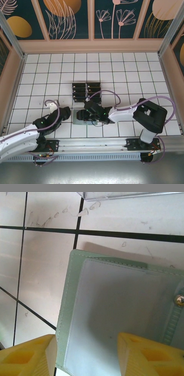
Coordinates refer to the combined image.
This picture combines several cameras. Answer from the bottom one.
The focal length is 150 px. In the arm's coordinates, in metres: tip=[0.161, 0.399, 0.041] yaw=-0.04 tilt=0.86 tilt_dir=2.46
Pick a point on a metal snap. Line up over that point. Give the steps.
Metal snap: at (179, 300)
Going straight down, the gripper lands at: (107, 333)
Offset right in the picture ≈ 0.045 m
Offset up in the picture ≈ 0.025 m
Picture right, in the arm's axes = (cos(yaw), sin(yaw)) = (cos(-0.04), sin(-0.04)) = (0.999, -0.040)
Picture up, in the arm's axes = (-sin(yaw), cos(yaw)) = (0.040, 0.999)
Move = offset right × picture right + offset up × picture up = 0.045 × (0.999, -0.040) + 0.025 × (0.040, 0.999) = (0.046, 0.023) m
Goal = tip + move = (0.161, 0.399) + (0.046, 0.023) = (0.207, 0.422) m
Distance to move = √(0.046² + 0.023²) = 0.051 m
Lined up before moving (within 0.02 m)? 0.051 ≥ 0.02, so no
